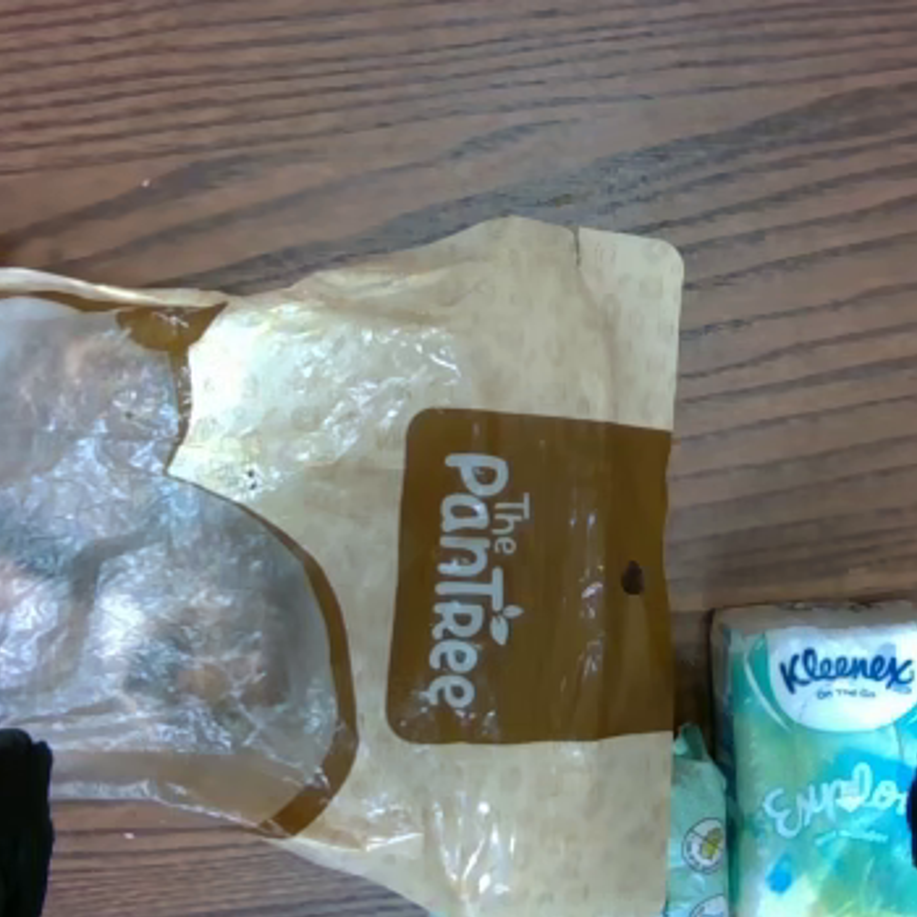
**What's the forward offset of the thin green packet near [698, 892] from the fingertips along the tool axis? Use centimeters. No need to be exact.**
7 cm

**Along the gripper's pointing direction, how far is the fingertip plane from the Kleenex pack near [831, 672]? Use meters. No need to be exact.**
0.08 m

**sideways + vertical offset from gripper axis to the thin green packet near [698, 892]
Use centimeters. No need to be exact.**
4 cm right; 10 cm down

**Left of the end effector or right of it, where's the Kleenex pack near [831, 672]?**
Right

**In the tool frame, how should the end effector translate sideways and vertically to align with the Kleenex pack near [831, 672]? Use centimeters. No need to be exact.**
7 cm right; 5 cm down

